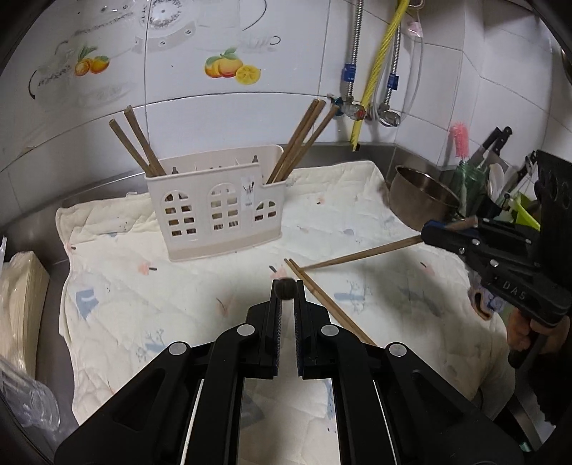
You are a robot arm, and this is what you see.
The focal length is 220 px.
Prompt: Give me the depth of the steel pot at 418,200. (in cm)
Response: Approx. 39.0 centimeters.

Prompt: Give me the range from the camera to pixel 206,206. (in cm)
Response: Approx. 26.9 centimeters.

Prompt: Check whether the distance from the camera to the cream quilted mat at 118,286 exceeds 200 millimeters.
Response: Yes.

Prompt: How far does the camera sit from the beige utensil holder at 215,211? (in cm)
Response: Approx. 27.9 centimeters.

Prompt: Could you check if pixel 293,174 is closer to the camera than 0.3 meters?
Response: No.

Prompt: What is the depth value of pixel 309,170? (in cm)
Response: Approx. 46.3 centimeters.

